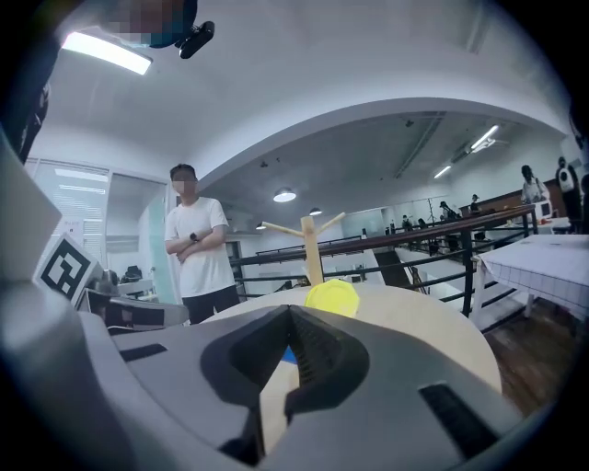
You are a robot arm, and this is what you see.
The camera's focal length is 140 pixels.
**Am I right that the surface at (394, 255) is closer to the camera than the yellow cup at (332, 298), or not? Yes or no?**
no

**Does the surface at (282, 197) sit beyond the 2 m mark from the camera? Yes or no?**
yes

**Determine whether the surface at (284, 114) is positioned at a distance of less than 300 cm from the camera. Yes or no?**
yes

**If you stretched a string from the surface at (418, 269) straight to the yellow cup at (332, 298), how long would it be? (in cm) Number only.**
527.4

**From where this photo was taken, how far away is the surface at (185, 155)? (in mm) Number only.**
1891

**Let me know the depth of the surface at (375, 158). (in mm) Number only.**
3704

